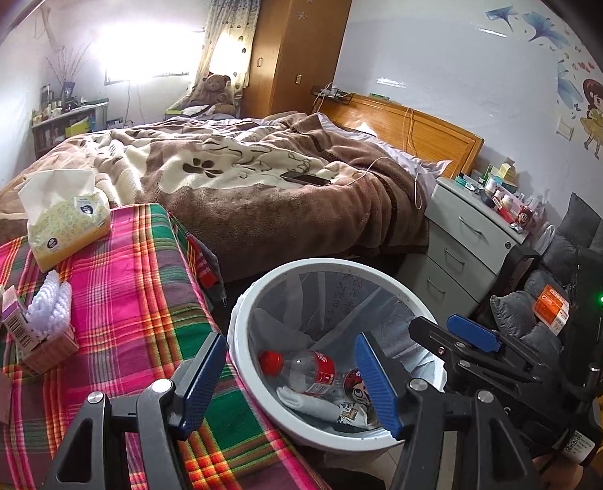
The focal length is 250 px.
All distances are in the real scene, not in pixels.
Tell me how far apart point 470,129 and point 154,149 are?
4.887 feet

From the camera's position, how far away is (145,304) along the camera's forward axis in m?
0.21

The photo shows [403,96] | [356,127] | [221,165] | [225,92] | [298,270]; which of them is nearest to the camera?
[298,270]

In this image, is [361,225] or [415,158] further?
[415,158]

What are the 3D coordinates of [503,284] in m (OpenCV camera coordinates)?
(0.618, 0.097, 0.560)

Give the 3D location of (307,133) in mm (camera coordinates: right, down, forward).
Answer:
(37, -595, 1226)

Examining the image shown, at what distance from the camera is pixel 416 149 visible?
1.22m

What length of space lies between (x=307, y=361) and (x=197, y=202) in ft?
1.39

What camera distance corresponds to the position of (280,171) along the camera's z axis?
0.82m

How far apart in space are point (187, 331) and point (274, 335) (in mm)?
141

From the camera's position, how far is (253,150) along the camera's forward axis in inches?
31.11

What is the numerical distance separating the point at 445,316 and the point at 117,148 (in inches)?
56.47

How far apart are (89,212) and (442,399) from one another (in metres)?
0.40

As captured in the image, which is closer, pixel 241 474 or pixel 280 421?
pixel 241 474

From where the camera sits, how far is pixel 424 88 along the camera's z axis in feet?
3.90

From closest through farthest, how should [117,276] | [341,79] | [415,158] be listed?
[117,276] < [415,158] < [341,79]

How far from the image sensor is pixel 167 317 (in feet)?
0.67

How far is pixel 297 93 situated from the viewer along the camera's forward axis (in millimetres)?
1790

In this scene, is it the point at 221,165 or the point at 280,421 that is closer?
the point at 280,421

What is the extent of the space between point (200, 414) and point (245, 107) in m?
2.64

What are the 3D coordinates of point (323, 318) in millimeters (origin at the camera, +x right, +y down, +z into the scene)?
(35, 115, 375)

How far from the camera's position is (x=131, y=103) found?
5.608 feet

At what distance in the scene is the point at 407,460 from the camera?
40mm
